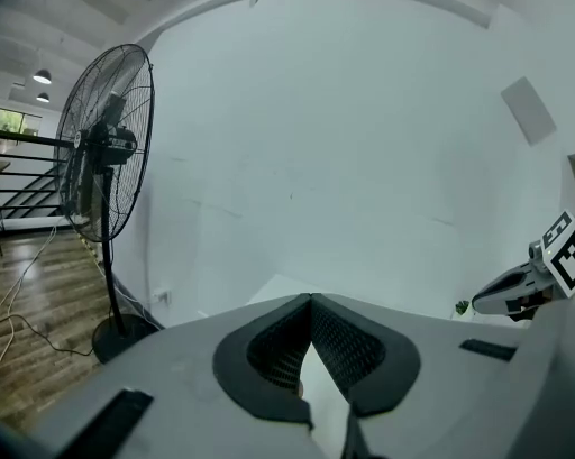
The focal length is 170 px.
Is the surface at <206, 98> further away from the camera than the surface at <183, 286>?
no
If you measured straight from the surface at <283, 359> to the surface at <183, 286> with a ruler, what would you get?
80.7 cm
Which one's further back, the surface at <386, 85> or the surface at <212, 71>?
the surface at <212, 71>
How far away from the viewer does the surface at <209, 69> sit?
56.2 cm
